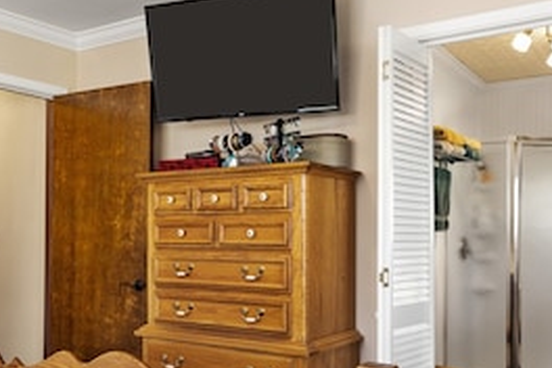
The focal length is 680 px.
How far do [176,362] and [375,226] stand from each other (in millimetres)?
1095

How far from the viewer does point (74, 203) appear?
4.05 meters

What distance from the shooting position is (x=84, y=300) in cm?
393

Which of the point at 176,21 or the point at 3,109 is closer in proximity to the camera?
the point at 176,21

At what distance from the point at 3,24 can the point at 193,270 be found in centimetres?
194

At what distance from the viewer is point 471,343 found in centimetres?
497

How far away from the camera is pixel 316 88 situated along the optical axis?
10.1 ft

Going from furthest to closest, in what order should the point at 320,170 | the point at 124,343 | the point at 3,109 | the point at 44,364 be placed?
the point at 3,109 → the point at 124,343 → the point at 320,170 → the point at 44,364

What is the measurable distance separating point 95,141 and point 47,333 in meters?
1.23

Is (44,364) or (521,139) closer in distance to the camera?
(44,364)

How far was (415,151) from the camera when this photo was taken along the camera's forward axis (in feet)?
10.1

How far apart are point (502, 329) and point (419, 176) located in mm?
2278

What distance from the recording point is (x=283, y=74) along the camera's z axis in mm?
3142

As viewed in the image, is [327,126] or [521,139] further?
[521,139]

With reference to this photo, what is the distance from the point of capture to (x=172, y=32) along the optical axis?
3382mm

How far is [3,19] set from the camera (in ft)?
12.7

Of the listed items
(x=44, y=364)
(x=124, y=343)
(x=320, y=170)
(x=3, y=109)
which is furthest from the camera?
(x=3, y=109)

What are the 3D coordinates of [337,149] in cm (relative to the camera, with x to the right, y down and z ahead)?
(28, -15, 311)

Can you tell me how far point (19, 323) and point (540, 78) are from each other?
4229 mm

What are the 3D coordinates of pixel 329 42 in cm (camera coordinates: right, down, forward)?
(23, -62, 302)

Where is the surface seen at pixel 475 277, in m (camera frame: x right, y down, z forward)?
(1.48, 0.70, 5.04)

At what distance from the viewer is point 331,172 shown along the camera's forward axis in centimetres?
296

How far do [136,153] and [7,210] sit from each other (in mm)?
1257
